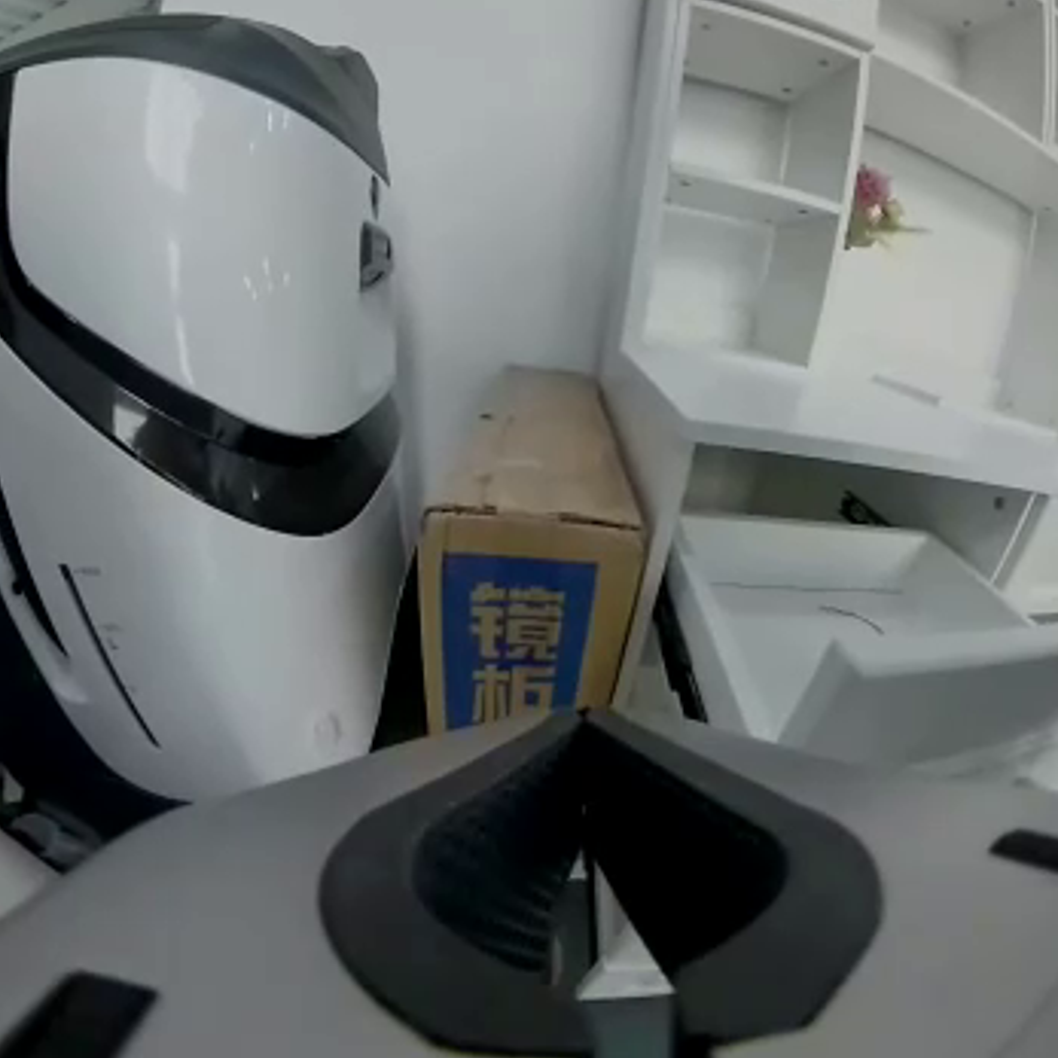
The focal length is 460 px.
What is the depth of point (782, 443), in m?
0.29
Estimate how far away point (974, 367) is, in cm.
88.2
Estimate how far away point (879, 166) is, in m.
0.71
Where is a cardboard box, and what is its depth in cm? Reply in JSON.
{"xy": [532, 547], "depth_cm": 30.0}
